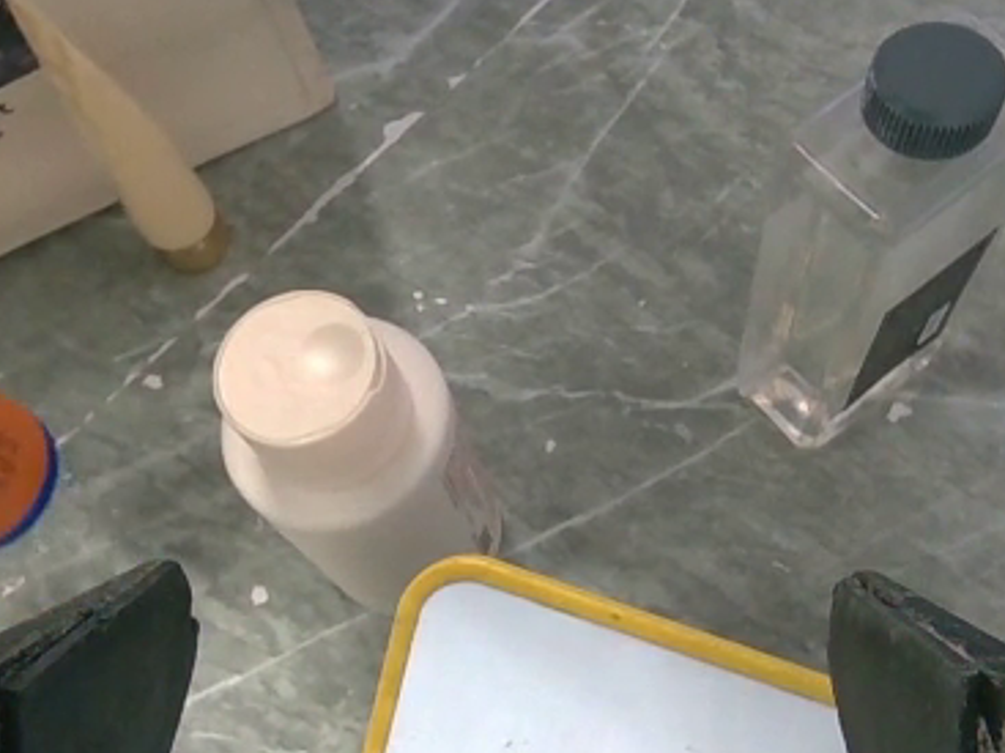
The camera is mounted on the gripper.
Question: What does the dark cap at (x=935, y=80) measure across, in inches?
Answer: 1.4 inches.

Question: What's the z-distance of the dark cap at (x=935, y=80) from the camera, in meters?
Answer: 0.277 meters.

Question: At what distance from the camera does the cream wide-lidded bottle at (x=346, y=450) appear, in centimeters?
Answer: 29.0 centimeters.

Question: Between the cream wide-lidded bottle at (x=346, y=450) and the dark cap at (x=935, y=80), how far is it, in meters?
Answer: 0.182 meters.

